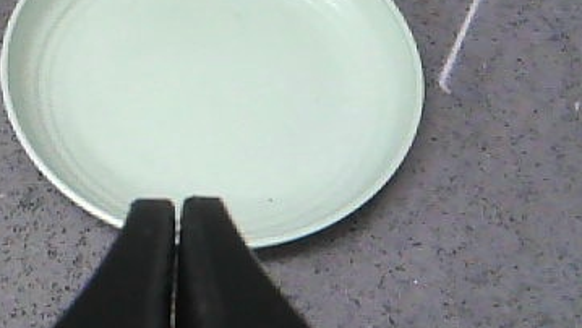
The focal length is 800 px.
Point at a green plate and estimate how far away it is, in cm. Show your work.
Position in the image: (214, 56)
Opposite edges: (3, 44), (420, 107)
Size in the image = √((420 - 3)² + (107 - 44)²) = 422 px
Actual size ≈ 19.5 cm
Depth = focal length · actual size / size in the image = 800 · 19.5 / 422 = 37.0 cm
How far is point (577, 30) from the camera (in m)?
0.44
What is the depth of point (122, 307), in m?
0.09
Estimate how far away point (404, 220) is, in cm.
36.4
